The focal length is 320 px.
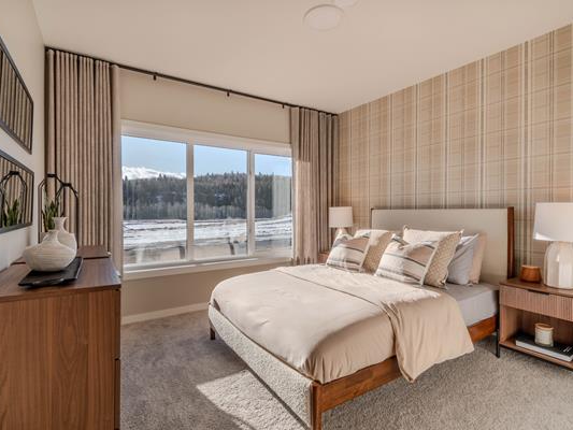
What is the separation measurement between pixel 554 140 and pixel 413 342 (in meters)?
2.13

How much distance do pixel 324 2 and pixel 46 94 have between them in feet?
8.54

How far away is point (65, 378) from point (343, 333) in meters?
1.24

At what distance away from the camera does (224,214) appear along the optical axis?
4.22 metres

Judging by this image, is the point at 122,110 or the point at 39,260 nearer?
the point at 39,260

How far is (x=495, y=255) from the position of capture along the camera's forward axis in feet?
9.55

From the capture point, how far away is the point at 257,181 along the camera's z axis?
4.47 m

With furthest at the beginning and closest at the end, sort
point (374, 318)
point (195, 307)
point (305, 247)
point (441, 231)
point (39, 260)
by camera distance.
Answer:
1. point (305, 247)
2. point (195, 307)
3. point (441, 231)
4. point (374, 318)
5. point (39, 260)

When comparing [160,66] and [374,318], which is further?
[160,66]

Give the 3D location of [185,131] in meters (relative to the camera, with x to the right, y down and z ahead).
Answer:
(-1.16, -0.96, 3.76)

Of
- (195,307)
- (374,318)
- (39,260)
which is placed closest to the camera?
(39,260)

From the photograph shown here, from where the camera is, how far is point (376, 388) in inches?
81.9

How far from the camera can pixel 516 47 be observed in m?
2.85

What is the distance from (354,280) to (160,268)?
2207 mm

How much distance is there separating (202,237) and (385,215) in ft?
7.51

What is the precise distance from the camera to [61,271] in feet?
4.92

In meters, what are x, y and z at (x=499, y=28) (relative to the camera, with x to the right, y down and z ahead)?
(1.74, -1.52, 2.59)

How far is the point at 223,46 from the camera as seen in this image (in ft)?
9.59

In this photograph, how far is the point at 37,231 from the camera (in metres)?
2.68

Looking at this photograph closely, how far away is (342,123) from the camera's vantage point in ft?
15.9

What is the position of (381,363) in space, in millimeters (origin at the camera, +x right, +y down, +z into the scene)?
(561, 880, 1897)

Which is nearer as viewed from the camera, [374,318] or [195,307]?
[374,318]

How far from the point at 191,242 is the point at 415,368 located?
9.38 ft
